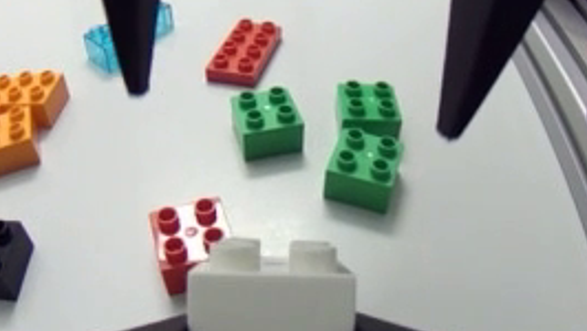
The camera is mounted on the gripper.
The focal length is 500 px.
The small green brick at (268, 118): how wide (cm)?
3.3 cm
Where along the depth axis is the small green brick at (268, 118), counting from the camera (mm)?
250 mm
